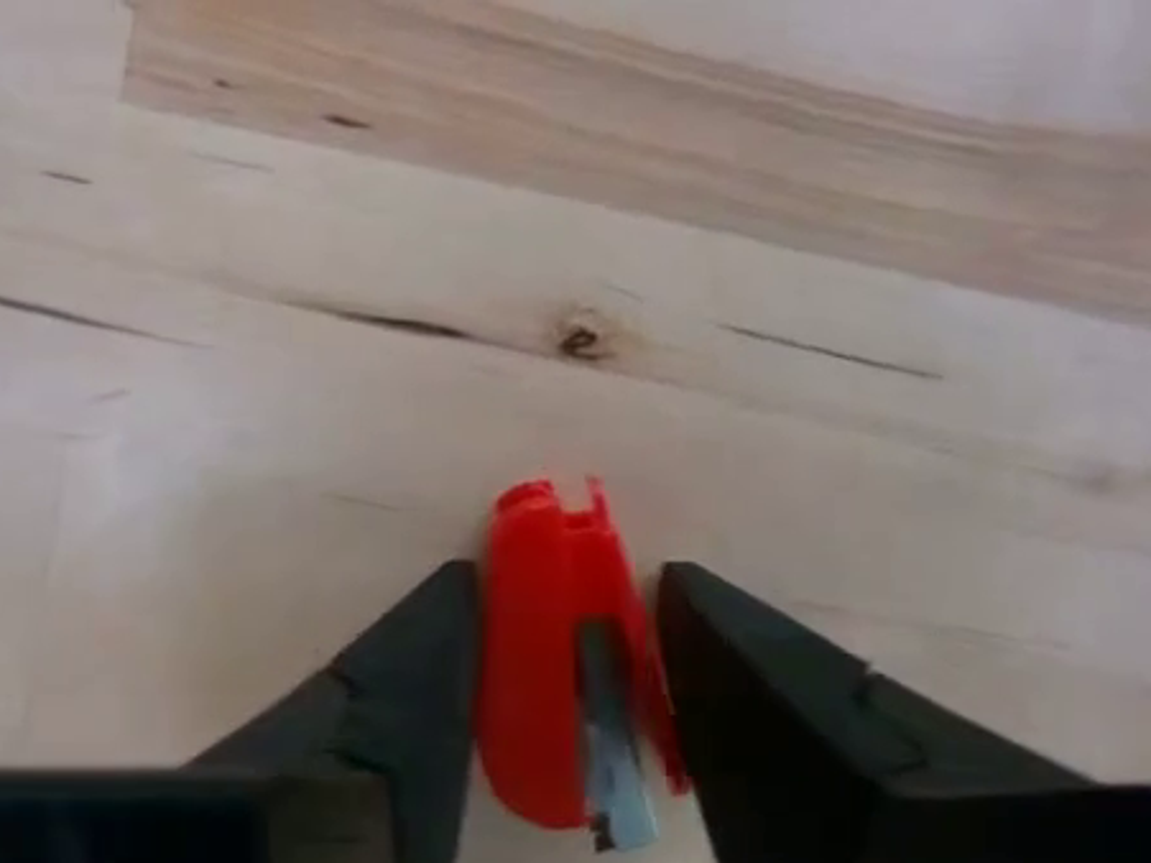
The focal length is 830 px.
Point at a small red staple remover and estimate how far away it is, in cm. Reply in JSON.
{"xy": [570, 685], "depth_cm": 9.5}
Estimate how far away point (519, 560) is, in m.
0.09
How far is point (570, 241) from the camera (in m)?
0.10
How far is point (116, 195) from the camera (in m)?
0.10
